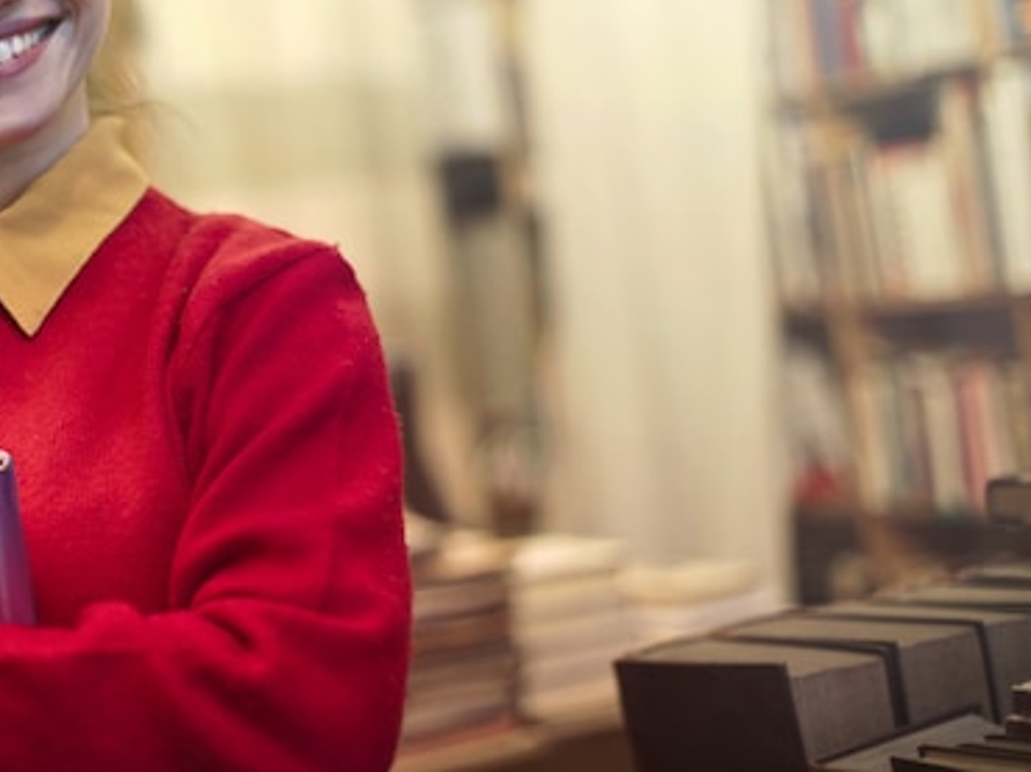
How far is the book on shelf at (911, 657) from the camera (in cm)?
135.4
